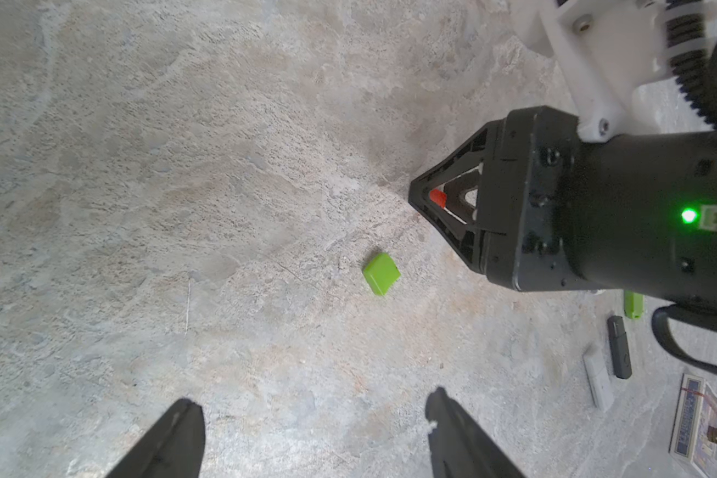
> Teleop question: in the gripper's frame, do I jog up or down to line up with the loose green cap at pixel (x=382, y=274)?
Down.
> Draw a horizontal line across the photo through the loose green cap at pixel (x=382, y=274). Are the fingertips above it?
No.
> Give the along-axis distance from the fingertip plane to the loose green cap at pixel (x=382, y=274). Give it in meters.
Approximately 0.11 m.
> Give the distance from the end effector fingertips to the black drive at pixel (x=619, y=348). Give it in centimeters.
Approximately 37 cm.
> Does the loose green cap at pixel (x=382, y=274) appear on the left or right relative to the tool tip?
Right.
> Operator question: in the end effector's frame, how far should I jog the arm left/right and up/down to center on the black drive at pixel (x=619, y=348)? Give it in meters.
0.28 m to the right, then 0.18 m down.
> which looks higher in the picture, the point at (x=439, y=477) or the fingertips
The fingertips.
